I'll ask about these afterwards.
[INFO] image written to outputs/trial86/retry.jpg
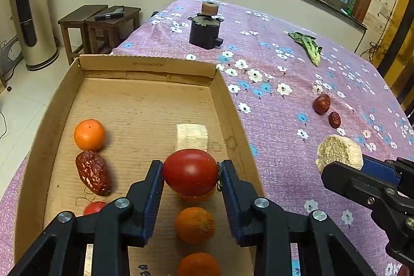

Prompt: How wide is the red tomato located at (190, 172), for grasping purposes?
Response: 3.2cm

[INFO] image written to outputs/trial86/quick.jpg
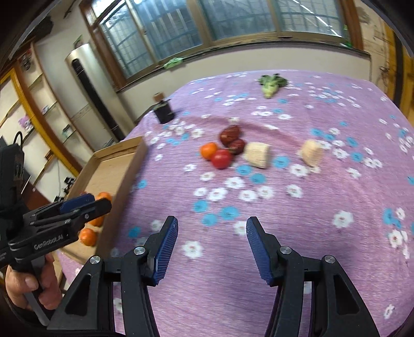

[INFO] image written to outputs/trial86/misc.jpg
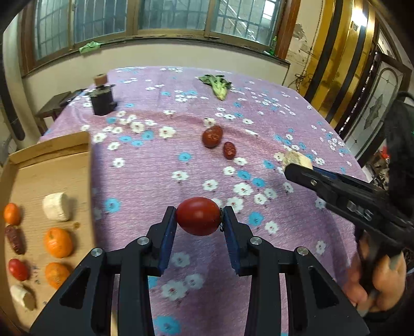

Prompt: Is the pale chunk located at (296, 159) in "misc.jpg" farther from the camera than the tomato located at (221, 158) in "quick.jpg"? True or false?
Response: false

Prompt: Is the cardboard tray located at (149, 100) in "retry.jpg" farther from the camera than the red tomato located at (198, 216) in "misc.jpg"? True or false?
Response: true

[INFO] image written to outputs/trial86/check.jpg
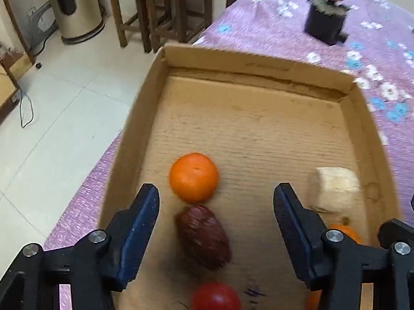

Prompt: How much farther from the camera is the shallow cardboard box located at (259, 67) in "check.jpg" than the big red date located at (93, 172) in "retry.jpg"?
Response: 7.9cm

